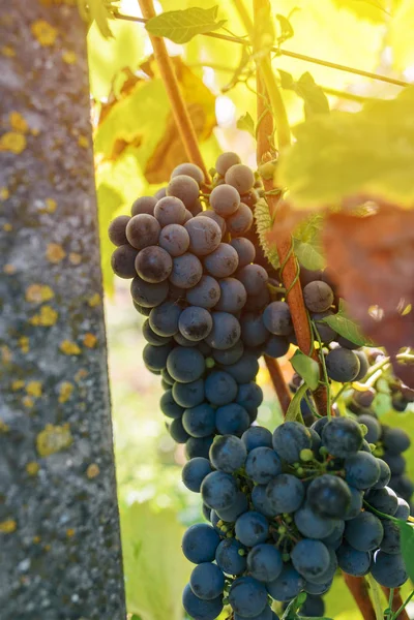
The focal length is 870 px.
grip width for the single grape seen at (364, 532):
0.016 m
grip width for the dark blue grape seen at (291, 440):
0.016 m
